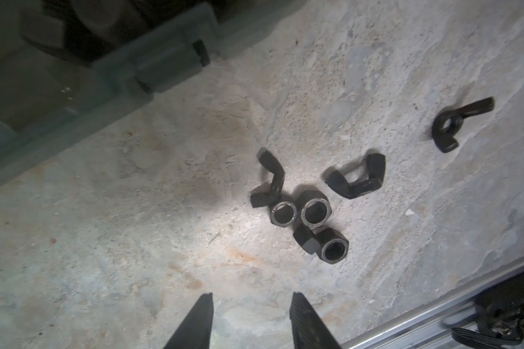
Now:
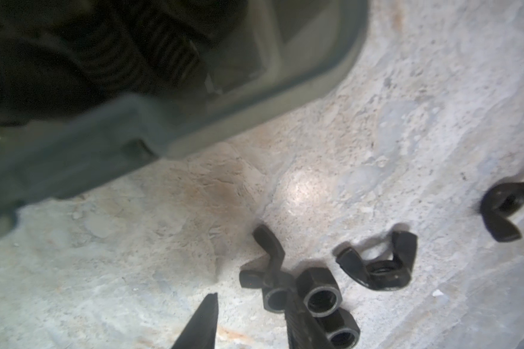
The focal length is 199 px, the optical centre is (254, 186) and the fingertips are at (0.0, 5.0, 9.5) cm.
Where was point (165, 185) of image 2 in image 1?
[192, 121]
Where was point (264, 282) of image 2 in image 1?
[270, 198]
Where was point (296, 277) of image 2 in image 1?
[295, 199]
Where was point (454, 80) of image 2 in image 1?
[397, 30]
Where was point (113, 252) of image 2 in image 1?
[152, 181]
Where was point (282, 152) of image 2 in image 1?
[278, 91]
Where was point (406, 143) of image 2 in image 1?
[369, 80]
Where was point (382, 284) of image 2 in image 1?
[360, 191]
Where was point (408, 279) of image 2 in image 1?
[378, 184]
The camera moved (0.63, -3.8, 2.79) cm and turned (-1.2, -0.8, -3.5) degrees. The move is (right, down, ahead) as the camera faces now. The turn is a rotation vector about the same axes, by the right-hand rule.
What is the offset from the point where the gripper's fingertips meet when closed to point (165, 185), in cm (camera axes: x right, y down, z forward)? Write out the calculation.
In image 1: (192, 121)
Lens distortion: small, but non-square pixels can throw off triangulation
Depth by eye ≈ 8.4 cm
Right of the camera = (x − centre x) × depth ÷ focal length = (165 − 254) × 8.4 ÷ 199 = -3.8 cm
Down from the camera = (y − centre y) × depth ÷ focal length = (185 − 186) × 8.4 ÷ 199 = 0.0 cm
Offset = (right, down, depth) − fingertips = (-3.8, 0.0, 8.4) − (0.0, 5.0, 9.5) = (-3.8, -5.0, -1.1) cm
Between the fingers? no
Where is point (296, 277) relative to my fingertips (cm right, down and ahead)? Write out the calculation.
In image 1: (295, 199)
Lens distortion: small
Without the rotation = (295, 199) rotated by (1.2, 0.8, 3.5) degrees = (297, 197)
Parallax in y = 197 − 277 = -80 px
Pixels from centre = 197 − 186 = 11 px
Depth = (focal length × move down − pixels from centre × move ahead) ÷ parallax = (199 × (-3.8) − 11 × 2.79) ÷ (-80) = (-756.2 − 30.69) ÷ (-80) = -786.89 ÷ (-80) = 9.8 cm
Right of the camera ≈ 2.1 cm
Down from the camera ≈ 4.2 cm
Offset = (right, down, depth) − fingertips = (2.1, 4.2, 9.8) − (0.0, 5.0, 9.5) = (2.1, -0.8, 0.3) cm
Between the fingers? maybe
